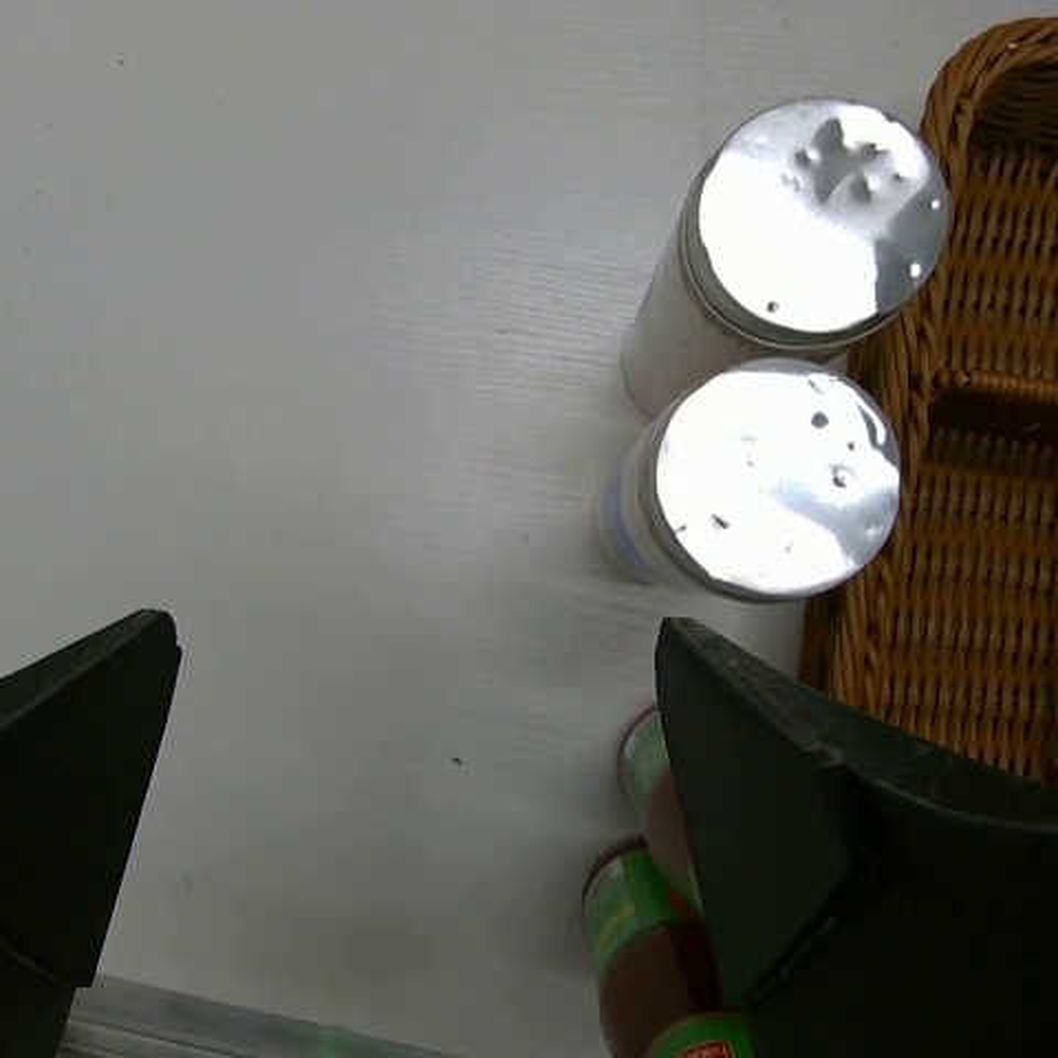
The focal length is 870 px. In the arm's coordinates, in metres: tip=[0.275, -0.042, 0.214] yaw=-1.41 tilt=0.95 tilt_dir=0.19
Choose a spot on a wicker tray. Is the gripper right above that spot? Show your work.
Wicker tray: at (999, 633)
Going straight down, the gripper lands at: (456, 613)
Error right in the image ~ 0.209 m
Error up in the image ~ -0.008 m
Image right, in the arm's axes = (cos(yaw), sin(yaw)) = (cos(-1.41), sin(-1.41)) = (0.160, -0.987)
Image up, in the arm's axes = (-sin(yaw), cos(yaw)) = (0.987, 0.160)
Move = error right * image right + error up * image up = 0.209 * (0.160, -0.987) + (-0.008) * (0.987, 0.160) = (0.026, -0.208) m
New position = tip + move = (0.275, -0.042) + (0.026, -0.208) = (0.301, -0.250) m
Distance to move = sqrt(0.026**2 + (-0.208)**2) = 0.210 m
Lined up (within 0.02 m)? 0.210 >= 0.02, so no
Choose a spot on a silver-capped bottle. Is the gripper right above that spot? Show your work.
Silver-capped bottle: at (814, 221)
Going straight down, the gripper lands at: (456, 613)
Error right in the image ~ 0.089 m
Error up in the image ~ 0.093 m
Image right, in the arm's axes = (cos(yaw), sin(yaw)) = (cos(-1.41), sin(-1.41)) = (0.160, -0.987)
Image up, in the arm's axes = (-sin(yaw), cos(yaw)) = (0.987, 0.160)
Move = error right * image right + error up * image up = 0.089 * (0.160, -0.987) + 0.093 * (0.987, 0.160) = (0.106, -0.073) m
New position = tip + move = (0.275, -0.042) + (0.106, -0.073) = (0.381, -0.115) m
Distance to move = sqrt(0.106**2 + (-0.073)**2) = 0.129 m
Lined up (within 0.02 m)? 0.129 >= 0.02, so no
